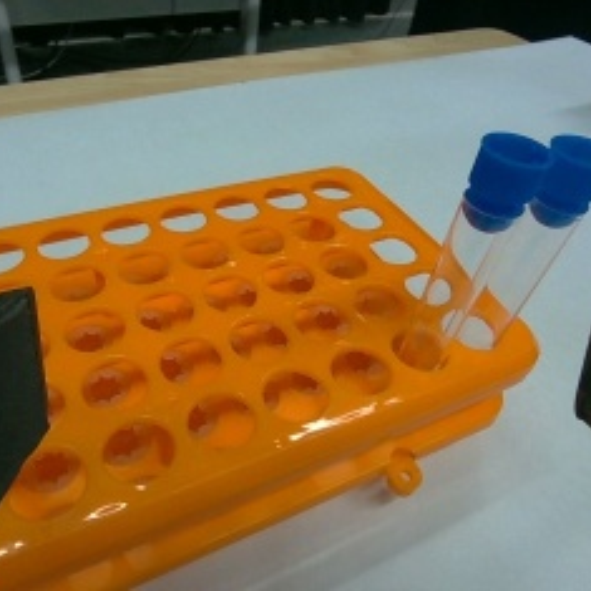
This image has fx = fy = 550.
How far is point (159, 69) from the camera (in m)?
0.480
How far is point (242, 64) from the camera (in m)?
0.506
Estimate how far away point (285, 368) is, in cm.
16.2
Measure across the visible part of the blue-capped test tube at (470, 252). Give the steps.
Actual size ~ 1.4 cm
Endpoints: (443, 241), (495, 262)
Apparent size = sqrt((495 - 443)**2 + (262 - 241)**2) = 56 px
